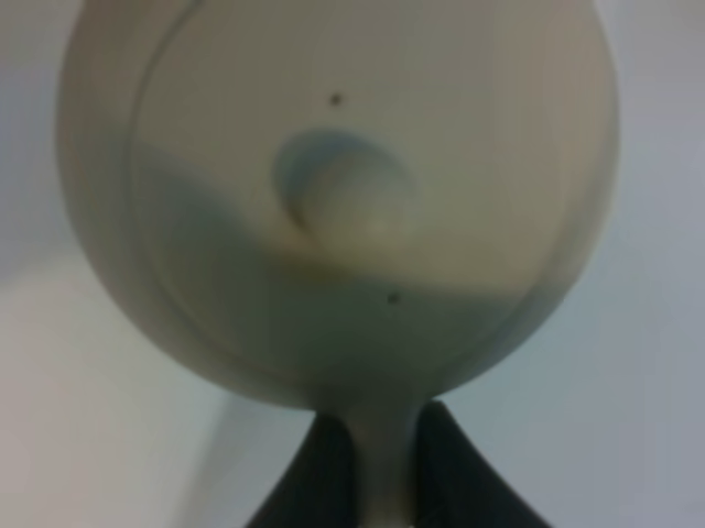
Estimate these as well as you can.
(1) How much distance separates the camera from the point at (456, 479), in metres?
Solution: 0.089 m
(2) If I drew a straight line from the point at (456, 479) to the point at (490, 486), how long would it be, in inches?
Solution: 0.2 in
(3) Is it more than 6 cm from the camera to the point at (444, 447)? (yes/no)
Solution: Yes
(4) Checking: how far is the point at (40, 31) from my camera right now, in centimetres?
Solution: 13.8 cm
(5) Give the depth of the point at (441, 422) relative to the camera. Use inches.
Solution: 4.2 in
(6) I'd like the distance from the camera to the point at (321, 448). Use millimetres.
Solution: 98 mm
